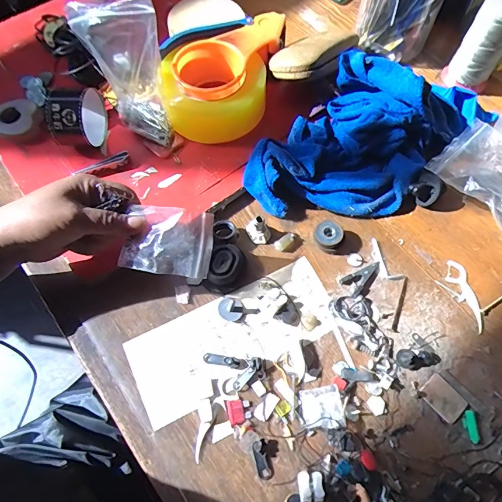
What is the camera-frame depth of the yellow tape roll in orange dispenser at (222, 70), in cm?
43.0
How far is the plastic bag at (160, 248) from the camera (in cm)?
32.3
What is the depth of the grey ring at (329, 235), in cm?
38.3
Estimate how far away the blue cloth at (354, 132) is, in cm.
40.7
